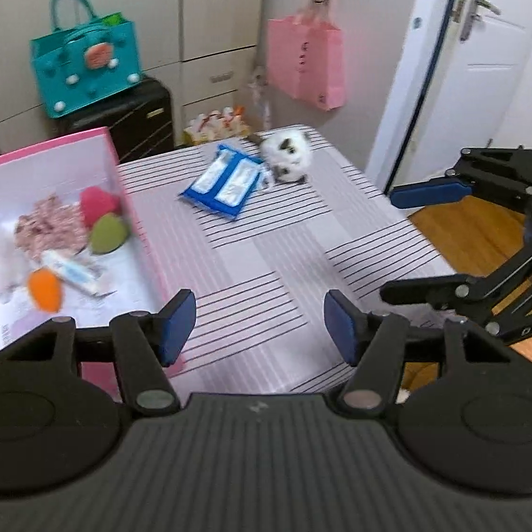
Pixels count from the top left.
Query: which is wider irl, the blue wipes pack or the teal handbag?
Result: The teal handbag
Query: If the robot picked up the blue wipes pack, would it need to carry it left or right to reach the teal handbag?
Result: Left
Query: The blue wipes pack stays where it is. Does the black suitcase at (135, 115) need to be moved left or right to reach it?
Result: Right
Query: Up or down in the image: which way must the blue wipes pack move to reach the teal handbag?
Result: Up
